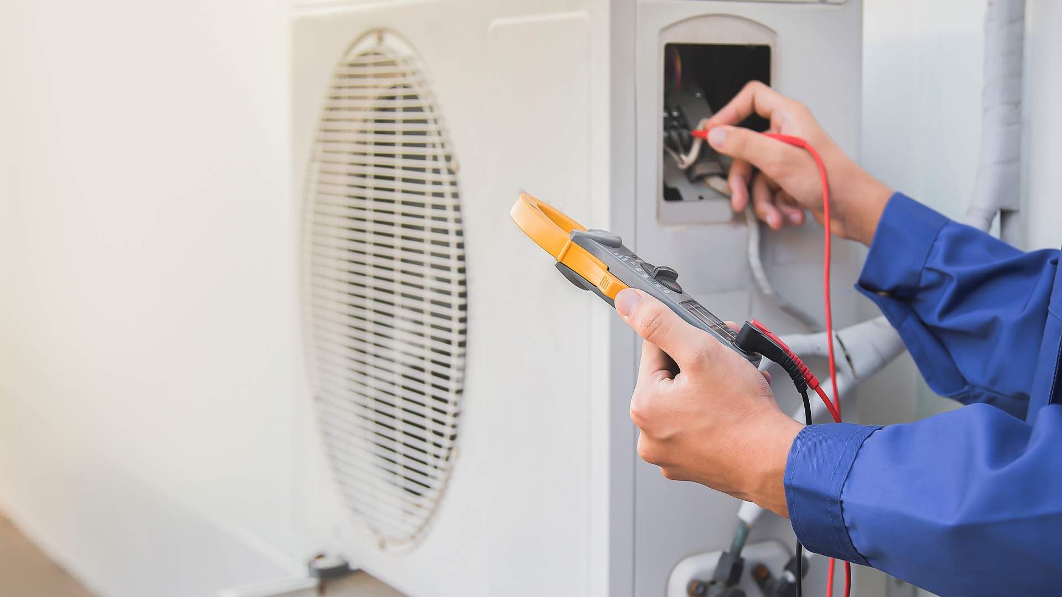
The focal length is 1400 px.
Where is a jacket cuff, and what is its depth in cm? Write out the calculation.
Position in the image: (823, 487)
Edges: (821, 554), (826, 424)
Span in pixels = √((826 - 821)² + (554 - 424)²) = 130 px
True span ≈ 11.0 cm
Distance from the camera = focal length · true span / span in pixels = 1400 · 11.0 / 130 = 118.5 cm
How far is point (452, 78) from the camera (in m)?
1.678
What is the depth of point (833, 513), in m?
1.179
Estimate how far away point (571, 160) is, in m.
1.506
